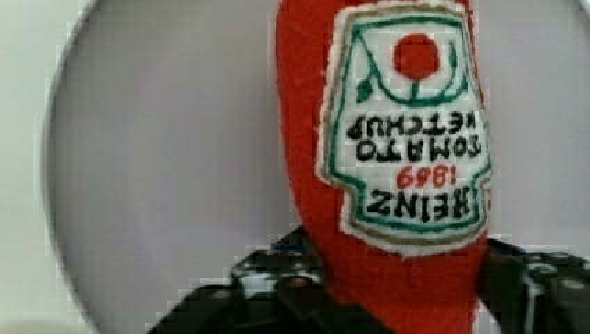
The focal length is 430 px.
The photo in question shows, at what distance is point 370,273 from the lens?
127 mm

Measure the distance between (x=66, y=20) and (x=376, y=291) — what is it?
149 mm

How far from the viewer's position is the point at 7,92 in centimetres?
16.5

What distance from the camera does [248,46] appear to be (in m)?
0.170

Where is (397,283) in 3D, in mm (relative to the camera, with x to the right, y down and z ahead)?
(28, 36, 128)

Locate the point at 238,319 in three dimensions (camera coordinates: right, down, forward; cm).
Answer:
(-1.5, 3.6, 10.0)

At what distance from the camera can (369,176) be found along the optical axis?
11.9 cm

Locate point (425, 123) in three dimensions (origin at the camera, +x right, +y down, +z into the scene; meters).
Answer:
(0.034, -0.011, 0.118)

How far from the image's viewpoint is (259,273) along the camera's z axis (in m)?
0.116

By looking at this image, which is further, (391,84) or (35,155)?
(35,155)

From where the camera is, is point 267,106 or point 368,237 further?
point 267,106

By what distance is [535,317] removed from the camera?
117 mm

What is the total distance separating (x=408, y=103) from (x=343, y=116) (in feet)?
0.059

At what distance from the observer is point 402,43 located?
11.4 cm

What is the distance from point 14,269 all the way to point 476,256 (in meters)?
0.175

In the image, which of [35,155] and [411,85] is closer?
[411,85]

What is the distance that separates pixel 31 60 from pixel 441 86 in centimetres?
15.0

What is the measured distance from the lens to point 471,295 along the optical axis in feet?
0.438

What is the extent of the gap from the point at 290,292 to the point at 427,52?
0.072 m

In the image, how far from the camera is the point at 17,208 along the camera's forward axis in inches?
6.73

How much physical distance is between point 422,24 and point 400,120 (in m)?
0.026
